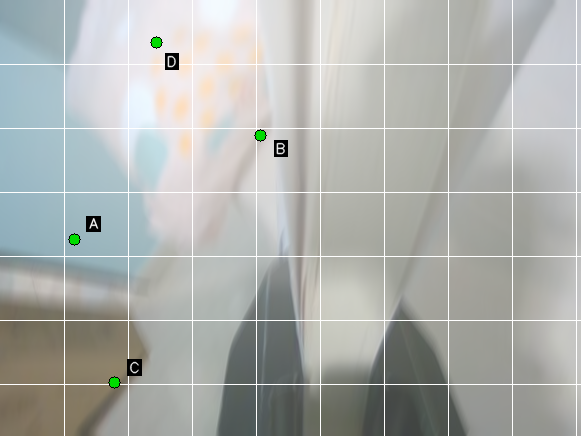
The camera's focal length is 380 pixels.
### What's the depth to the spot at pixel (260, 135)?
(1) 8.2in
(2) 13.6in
(2)

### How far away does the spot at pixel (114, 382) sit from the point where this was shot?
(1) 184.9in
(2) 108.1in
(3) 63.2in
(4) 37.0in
(4)

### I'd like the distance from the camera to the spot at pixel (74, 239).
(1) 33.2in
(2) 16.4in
(1)

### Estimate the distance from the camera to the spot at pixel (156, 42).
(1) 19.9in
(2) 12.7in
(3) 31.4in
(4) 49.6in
(2)

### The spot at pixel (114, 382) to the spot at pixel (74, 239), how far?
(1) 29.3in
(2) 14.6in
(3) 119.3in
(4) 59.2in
(2)

